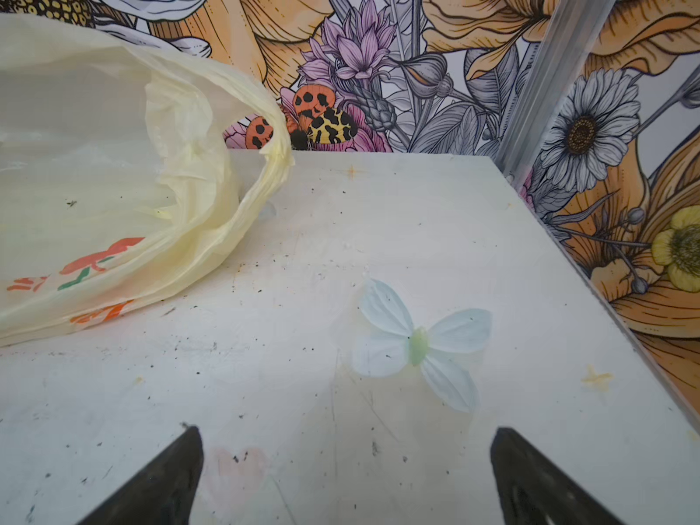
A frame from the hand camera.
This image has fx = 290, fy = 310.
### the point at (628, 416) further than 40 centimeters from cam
nope

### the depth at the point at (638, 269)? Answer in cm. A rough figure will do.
29 centimeters

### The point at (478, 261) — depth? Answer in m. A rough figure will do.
0.28 meters

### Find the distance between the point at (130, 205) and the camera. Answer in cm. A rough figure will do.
31 centimeters

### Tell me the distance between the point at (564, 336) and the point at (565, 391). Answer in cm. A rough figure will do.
5 centimeters

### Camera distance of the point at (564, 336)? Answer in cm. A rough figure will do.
23 centimeters

